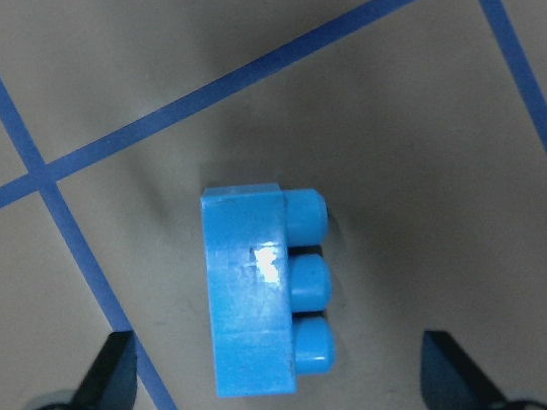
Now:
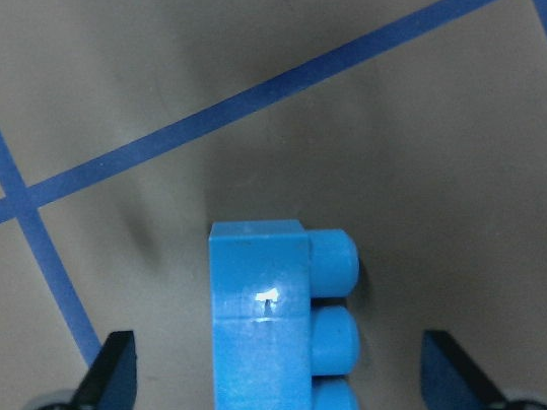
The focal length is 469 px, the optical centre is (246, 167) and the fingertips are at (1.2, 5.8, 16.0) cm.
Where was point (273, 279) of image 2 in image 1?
[255, 231]
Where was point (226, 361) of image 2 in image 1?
[219, 300]
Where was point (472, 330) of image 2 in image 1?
[433, 272]
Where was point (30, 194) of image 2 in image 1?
[49, 170]
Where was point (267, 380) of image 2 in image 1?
[254, 315]
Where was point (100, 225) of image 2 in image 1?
[110, 194]
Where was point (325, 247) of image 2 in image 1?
[298, 203]
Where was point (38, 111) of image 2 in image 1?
[52, 98]
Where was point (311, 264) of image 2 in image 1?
[286, 217]
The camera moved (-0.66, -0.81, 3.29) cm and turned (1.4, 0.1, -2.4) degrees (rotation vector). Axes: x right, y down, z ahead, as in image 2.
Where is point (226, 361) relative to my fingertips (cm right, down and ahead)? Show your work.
Match in image 1: (219, 300)
Lens distortion: small
With the camera's turn undone = (219, 300) rotated by (-1.4, -0.1, 2.4) degrees = (212, 311)
Disparity in y = 311 − 361 = -50 px
Pixels from centre = 311 − 167 = 144 px
Depth = (focal length × move down − pixels from centre × move ahead) ÷ disparity = (469 × (-0.81) − 144 × 3.29) ÷ (-50) = (-379.89 − 473.76) ÷ (-50) = -853.65 ÷ (-50) = 17.1 cm
Right of the camera = (x − centre x) × depth ÷ focal length = (226 − 246) × 17.1 ÷ 469 = -0.7 cm
Down from the camera = (y − centre y) × depth ÷ focal length = (361 − 167) × 17.1 ÷ 469 = 7.1 cm
Offset = (right, down, depth) − fingertips = (-0.7, 7.1, 17.1) − (1.2, 5.8, 16.0) = (-1.9, 1.3, 1.1) cm
Would the fingertips close on that exact spot? maybe
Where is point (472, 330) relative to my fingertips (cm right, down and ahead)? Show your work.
Match in image 1: (433, 272)
Lens distortion: small
With the camera's turn undone = (433, 272) rotated by (-1.4, -0.1, 2.4) degrees = (428, 292)
Disparity in x = 428 − 472 = -44 px
Pixels from centre = 428 − 246 = 182 px
Depth = (focal length × move right − pixels from centre × move ahead) ÷ disparity = (469 × (-0.66) − 182 × 3.29) ÷ (-44) = (-309.54 − 598.78) ÷ (-44) = -908.32 ÷ (-44) = 20.6 cm
Right of the camera = (x − centre x) × depth ÷ focal length = (472 − 246) × 20.6 ÷ 469 = 9.9 cm
Down from the camera = (y − centre y) × depth ÷ focal length = (330 − 167) × 20.6 ÷ 469 = 7.2 cm
Offset = (right, down, depth) − fingertips = (9.9, 7.2, 20.6) − (1.2, 5.8, 16.0) = (8.7, 1.4, 4.6) cm
Would the fingertips close on that exact spot? no
